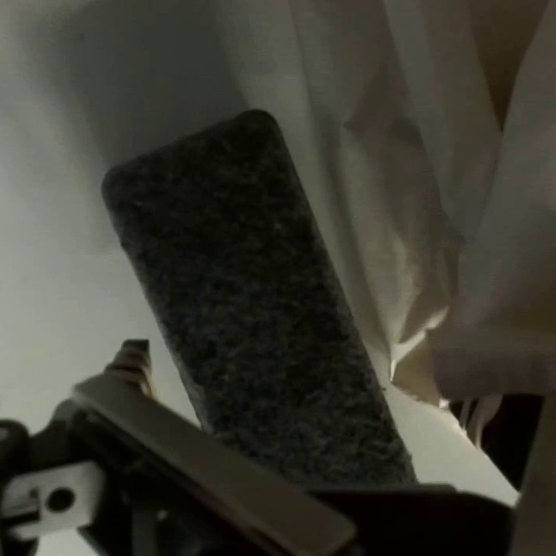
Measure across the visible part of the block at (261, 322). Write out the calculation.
Actual size ≈ 5.0 cm
Opposite edges: (175, 358), (341, 291)
Size in pixels = √((341 − 175)² + (358 − 291)²) = 179 px
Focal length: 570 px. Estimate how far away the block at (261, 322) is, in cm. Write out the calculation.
Depth = focal length × actual size / size in pixels = 570 × 5.0 / 179 = 15.9 cm
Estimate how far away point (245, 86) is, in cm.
18.0
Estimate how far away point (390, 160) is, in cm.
17.2
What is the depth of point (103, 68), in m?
0.180
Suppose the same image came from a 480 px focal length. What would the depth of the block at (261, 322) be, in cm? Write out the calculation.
Depth = focal length × actual size / size in pixels = 480 × 5.0 / 179 = 13.4 cm
